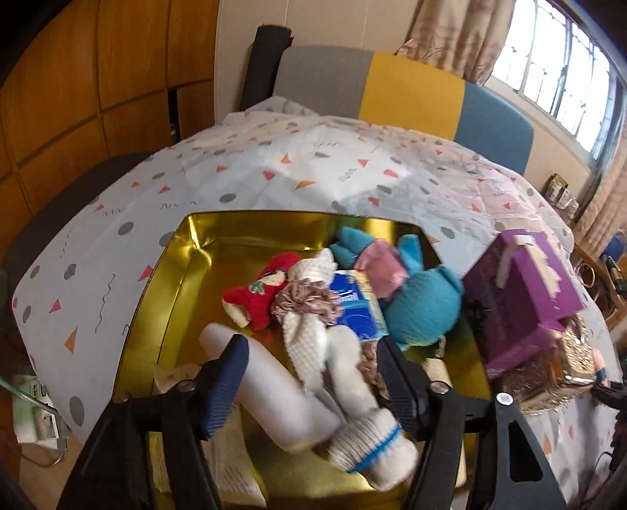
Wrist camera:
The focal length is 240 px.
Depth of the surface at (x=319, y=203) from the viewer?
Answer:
34.8 cm
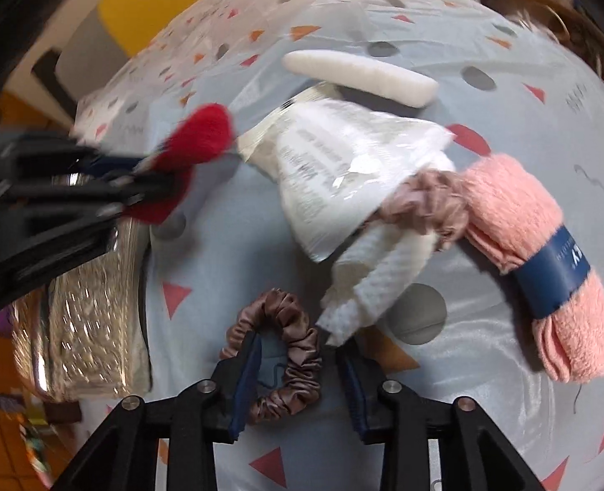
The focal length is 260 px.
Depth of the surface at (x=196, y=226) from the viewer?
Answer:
18.3 cm
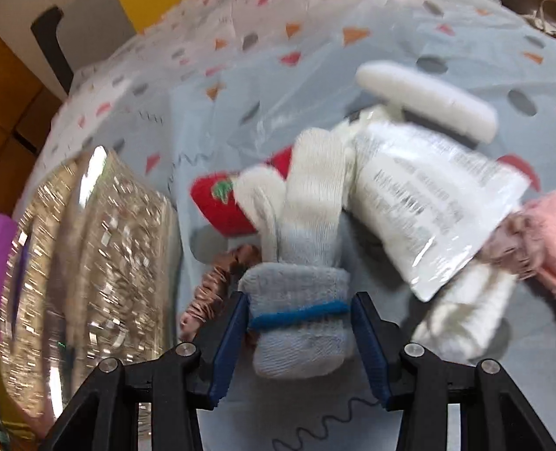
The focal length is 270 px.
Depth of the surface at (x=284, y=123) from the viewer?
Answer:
21.2 cm
